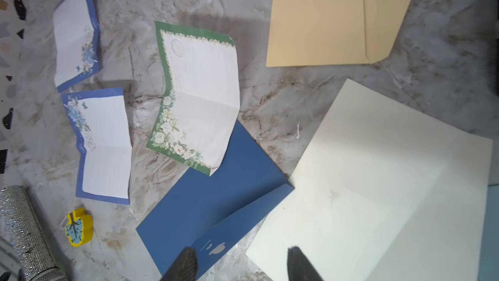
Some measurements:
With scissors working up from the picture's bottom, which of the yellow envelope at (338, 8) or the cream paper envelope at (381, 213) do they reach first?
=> The cream paper envelope.
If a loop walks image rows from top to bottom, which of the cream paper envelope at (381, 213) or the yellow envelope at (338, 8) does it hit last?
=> The cream paper envelope.
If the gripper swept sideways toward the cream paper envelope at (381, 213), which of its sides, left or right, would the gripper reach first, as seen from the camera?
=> Left.
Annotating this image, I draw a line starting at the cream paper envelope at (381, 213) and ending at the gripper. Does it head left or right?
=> Left.
